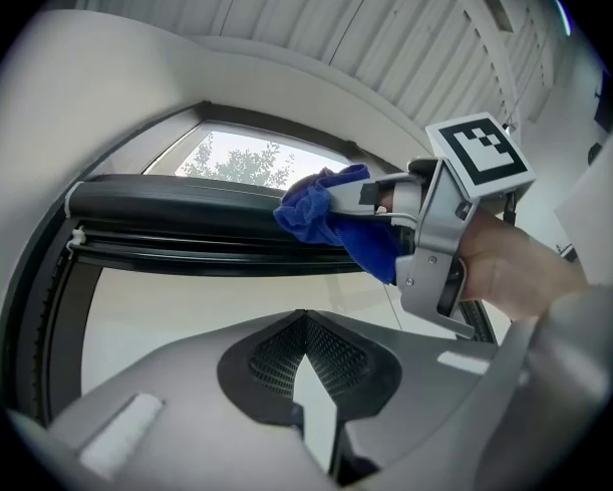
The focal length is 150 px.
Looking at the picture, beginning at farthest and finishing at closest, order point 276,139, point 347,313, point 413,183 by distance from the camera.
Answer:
point 276,139, point 347,313, point 413,183

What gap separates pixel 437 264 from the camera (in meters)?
0.080

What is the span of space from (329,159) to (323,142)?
11.8 centimetres

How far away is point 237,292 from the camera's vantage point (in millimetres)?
202

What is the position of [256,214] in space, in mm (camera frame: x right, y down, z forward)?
(-58, -36, 168)

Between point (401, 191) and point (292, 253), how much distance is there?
153 mm

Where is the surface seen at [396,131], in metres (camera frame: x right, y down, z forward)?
(0.688, -0.855, 0.876)

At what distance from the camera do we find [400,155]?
105.8 centimetres

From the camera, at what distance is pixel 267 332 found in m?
0.076

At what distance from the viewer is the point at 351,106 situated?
71.0 centimetres

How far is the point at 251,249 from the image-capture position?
18.5 cm

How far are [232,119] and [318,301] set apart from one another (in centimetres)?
95.3

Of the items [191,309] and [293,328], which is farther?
[191,309]

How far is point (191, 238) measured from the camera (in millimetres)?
149

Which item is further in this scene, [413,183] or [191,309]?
[191,309]

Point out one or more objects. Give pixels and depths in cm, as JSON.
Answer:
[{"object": "cloth", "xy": [326, 215], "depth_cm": 14.2}, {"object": "frame bar", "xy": [181, 202], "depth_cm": 13.4}]

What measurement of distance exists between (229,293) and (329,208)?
17.6 centimetres

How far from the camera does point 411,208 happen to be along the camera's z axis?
9.7 centimetres
